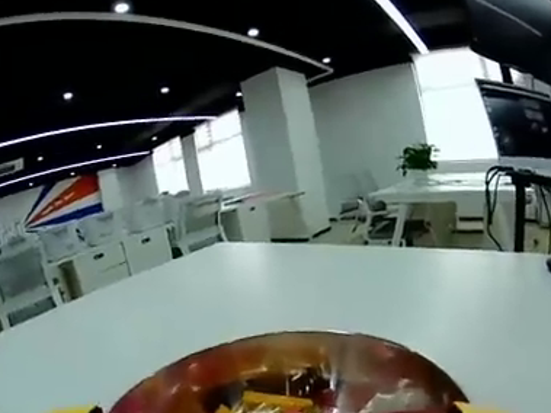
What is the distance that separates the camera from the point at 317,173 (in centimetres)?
461.6

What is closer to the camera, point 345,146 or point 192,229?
point 192,229

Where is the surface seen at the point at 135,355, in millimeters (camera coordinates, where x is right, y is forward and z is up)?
(-200, 364, -202)

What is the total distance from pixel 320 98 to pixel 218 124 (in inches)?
77.45

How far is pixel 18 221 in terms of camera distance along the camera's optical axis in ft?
17.25

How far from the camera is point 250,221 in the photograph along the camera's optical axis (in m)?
2.97

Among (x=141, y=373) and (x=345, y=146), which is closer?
(x=141, y=373)

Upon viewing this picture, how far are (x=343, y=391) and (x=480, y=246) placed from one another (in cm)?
350.6

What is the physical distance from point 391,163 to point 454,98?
1.51 m

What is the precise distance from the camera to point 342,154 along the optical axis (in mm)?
5152

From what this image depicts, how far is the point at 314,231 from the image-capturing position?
4.46 metres

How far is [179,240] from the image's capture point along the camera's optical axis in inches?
98.04

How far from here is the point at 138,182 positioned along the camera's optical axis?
19.183 ft

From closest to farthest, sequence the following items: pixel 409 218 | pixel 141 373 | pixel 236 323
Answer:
1. pixel 141 373
2. pixel 236 323
3. pixel 409 218

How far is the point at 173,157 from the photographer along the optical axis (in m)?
5.81

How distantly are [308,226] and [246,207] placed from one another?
1.62 meters

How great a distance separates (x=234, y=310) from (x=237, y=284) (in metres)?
0.13

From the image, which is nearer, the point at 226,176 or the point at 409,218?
the point at 409,218

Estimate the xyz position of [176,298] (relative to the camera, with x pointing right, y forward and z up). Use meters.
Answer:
(-0.202, 0.579, -0.182)

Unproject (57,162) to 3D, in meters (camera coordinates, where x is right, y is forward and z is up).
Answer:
(-4.582, 5.305, 1.178)

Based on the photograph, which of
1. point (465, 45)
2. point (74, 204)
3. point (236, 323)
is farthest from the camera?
point (74, 204)

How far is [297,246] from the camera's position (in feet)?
2.79

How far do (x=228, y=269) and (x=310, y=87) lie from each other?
525.6 cm
